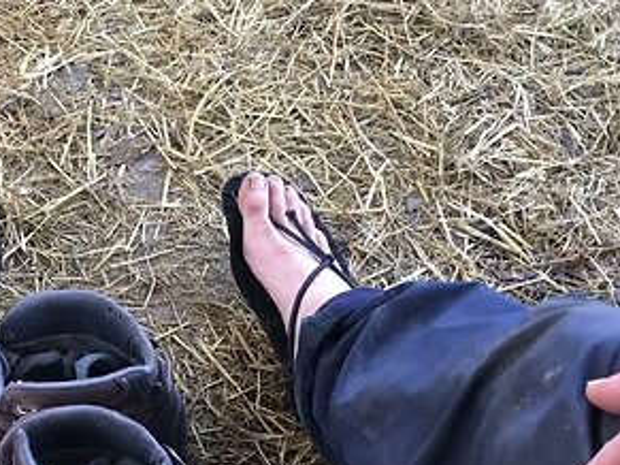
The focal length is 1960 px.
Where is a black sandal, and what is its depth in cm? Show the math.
Location: (256, 286)
Opposite edges: (246, 173), (290, 372)
Apparent size = sqrt((290 - 246)**2 + (372 - 173)**2) = 204 px
Actual size ~ 17.1 cm
Distance from the camera = focal length * actual size / apparent size = 1960 * 17.1 / 204 = 164.3 cm
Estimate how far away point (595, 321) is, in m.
1.316
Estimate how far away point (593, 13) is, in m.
1.920
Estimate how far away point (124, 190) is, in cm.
180.5
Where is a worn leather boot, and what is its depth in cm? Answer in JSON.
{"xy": [1, 393], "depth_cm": 146.5}
